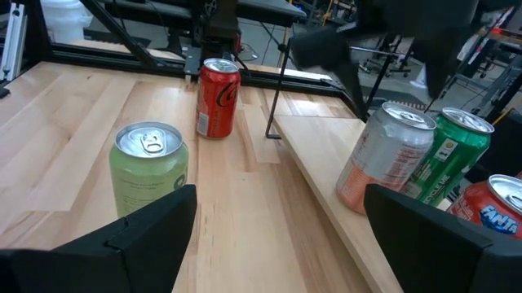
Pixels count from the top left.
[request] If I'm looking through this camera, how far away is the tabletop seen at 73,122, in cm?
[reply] 41.4 cm.
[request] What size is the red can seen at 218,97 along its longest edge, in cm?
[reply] 13.1 cm.
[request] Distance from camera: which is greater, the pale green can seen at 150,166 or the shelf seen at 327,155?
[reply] The shelf.
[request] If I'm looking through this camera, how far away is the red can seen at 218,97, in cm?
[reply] 40.6 cm.
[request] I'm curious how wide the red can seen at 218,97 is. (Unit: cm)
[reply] 6.0 cm.
